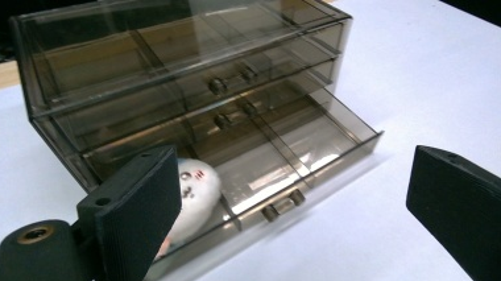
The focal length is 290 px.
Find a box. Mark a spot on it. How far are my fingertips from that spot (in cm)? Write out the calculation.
Where the fingertips would meet: pixel (301, 163), depth ≈ 11.2 cm
Box: pixel (202, 75), depth ≈ 18.9 cm
Forward = object depth − fingertip depth = 18.9 − 11.2 = 7.7 cm
Right of the fingertips ≈ -5.8 cm
Down from the fingertips ≈ -5.7 cm
Distance = √(forward² + right² + down²) = √(7.7² + (-5.8)² + (-5.7)²) = 11.2 cm
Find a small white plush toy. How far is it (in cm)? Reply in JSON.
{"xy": [198, 178], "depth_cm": 20.1}
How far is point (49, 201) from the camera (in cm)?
23.0
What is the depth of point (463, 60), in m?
0.400
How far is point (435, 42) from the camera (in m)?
0.428
